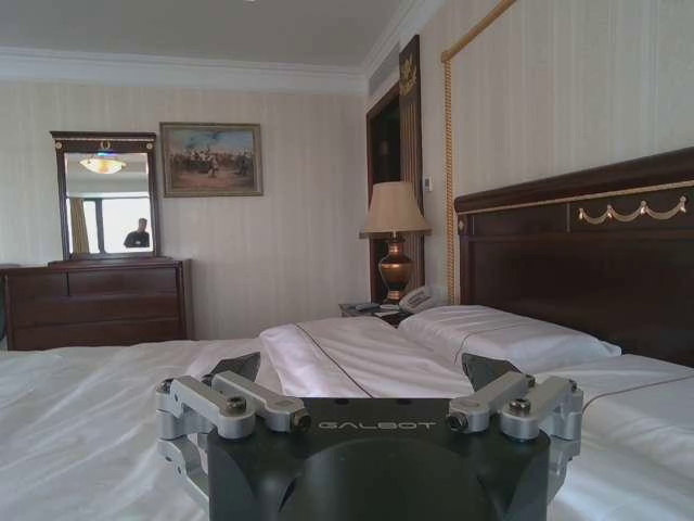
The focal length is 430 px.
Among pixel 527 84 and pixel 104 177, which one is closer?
pixel 527 84

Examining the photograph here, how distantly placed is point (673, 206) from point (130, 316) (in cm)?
307.2

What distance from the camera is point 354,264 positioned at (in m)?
3.839

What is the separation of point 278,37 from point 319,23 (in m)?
0.361

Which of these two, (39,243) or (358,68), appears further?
(358,68)

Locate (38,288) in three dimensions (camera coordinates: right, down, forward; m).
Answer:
(-2.054, 0.158, 2.859)

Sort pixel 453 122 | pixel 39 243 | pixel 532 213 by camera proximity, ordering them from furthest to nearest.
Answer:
pixel 39 243 → pixel 453 122 → pixel 532 213

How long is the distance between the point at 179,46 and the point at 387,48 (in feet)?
5.097

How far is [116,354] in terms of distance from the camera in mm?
1492

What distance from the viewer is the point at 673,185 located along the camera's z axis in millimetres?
1086

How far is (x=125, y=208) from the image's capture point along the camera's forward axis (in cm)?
336.5

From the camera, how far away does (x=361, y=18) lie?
2915mm

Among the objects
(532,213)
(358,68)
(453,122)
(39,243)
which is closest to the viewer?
(532,213)

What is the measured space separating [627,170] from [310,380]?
1066 mm

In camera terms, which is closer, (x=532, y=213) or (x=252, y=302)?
(x=532, y=213)

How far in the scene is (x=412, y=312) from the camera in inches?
85.74

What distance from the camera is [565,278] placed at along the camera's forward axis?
4.866ft

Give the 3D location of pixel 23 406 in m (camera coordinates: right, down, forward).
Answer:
(-0.762, 0.339, 1.010)

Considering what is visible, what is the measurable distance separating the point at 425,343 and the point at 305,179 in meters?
2.383

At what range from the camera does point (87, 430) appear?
0.881 m

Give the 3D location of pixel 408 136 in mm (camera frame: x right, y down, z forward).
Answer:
(443, -857, 2833)

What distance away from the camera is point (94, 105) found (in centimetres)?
330.1

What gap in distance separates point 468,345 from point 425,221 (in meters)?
1.223
